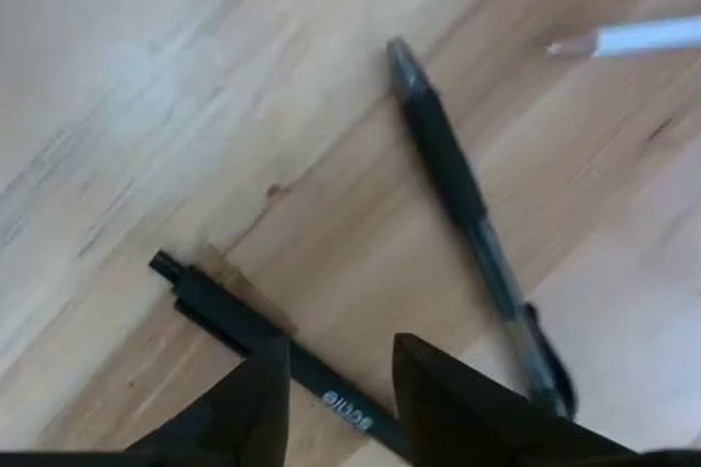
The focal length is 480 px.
After rotating the image 180 degrees, does the white pencil at 663,36 appear to the left of the black pen at 228,310?
Yes

Suppose you stand behind the camera facing the same way. Which shoulder, right or left, is the black pen at 228,310 closer to?
Left

Swinging the camera to the left, is the white pencil at 663,36 lost from view later or earlier than the middle of the current shot?
Earlier

Zoomed in at the bottom of this image and scrolling up, which of the white pencil at 663,36 or the black pen at 228,310 comes into view first?
The black pen

